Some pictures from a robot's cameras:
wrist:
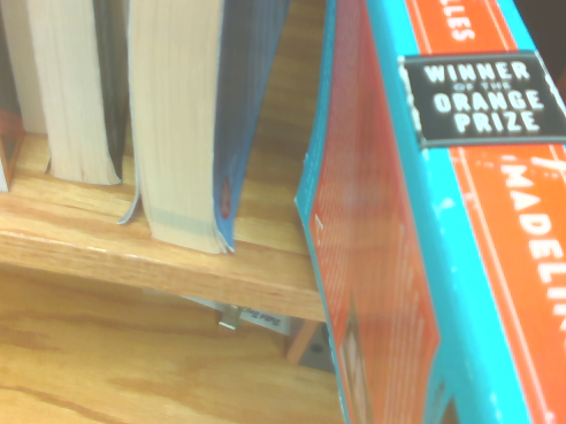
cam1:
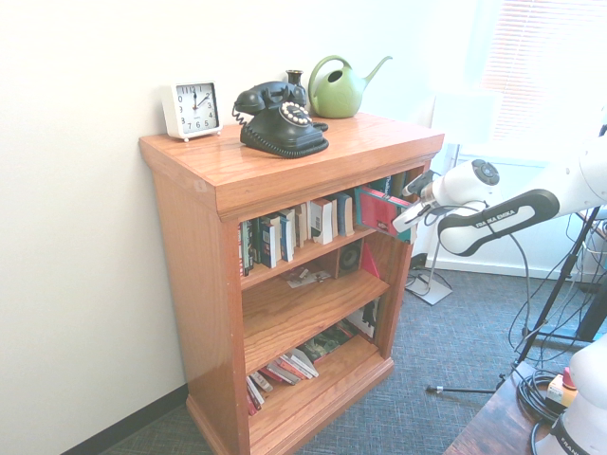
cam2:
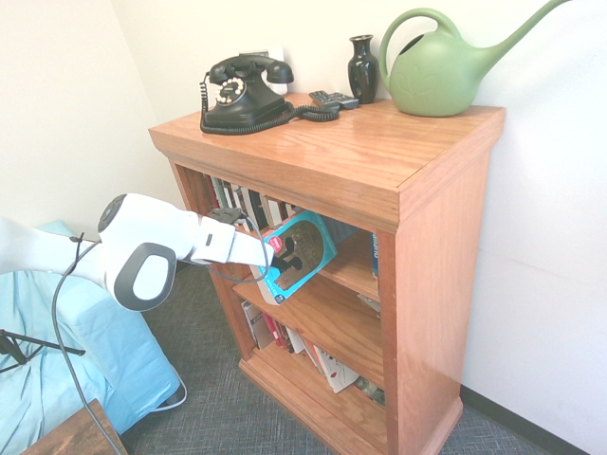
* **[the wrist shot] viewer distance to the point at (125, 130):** 30.0 cm
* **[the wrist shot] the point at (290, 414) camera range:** 63.0 cm
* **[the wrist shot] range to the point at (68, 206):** 27.3 cm
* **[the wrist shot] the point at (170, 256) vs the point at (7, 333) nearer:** The point at (170, 256)
